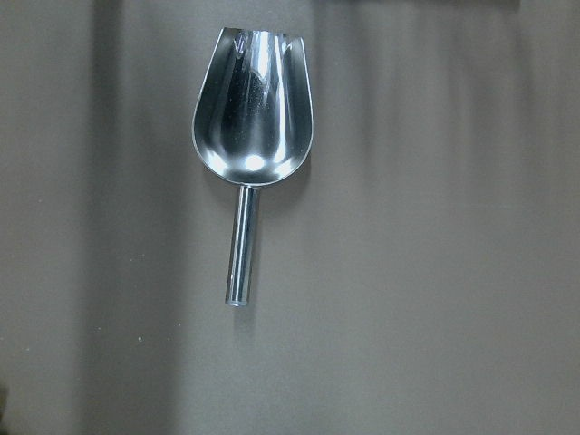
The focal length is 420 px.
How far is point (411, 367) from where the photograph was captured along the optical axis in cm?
38.7

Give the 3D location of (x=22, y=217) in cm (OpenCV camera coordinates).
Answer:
(-23.6, 0.1, 36.6)

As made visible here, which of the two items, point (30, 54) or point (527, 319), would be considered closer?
point (30, 54)

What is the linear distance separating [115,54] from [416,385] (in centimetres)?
40.5

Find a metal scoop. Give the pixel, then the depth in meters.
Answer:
[251,137], 0.351 meters

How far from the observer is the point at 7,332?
0.37m

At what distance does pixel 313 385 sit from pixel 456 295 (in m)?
0.16

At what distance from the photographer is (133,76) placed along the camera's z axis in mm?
371

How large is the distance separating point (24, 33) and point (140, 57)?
102mm

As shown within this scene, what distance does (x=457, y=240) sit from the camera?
389 mm

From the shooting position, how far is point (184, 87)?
1.226ft

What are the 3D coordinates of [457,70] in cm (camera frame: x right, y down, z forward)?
(15.4, -13.5, 38.8)

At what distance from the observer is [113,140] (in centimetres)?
37.1

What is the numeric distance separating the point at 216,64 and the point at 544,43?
12.03 inches

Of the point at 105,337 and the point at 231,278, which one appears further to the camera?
the point at 105,337

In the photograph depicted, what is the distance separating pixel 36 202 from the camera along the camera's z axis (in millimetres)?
367

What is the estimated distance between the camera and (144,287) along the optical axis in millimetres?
373
